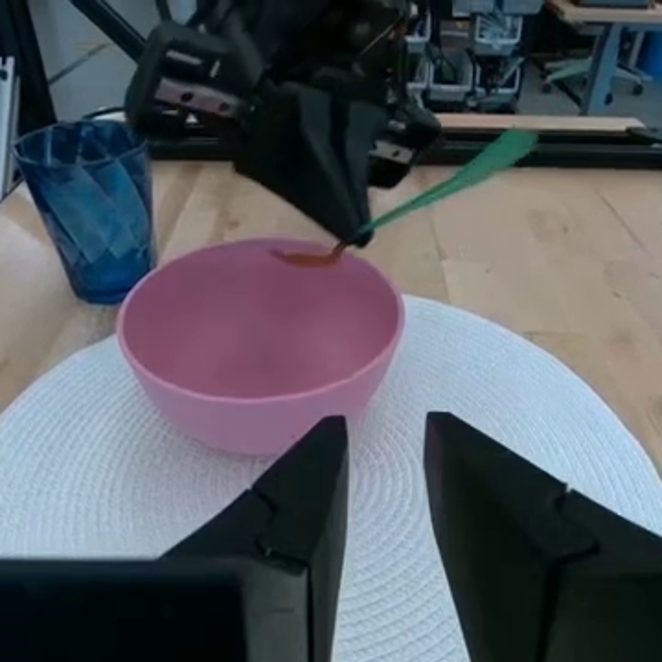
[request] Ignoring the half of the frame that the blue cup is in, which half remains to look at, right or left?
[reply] right
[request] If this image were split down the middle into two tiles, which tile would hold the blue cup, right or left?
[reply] left
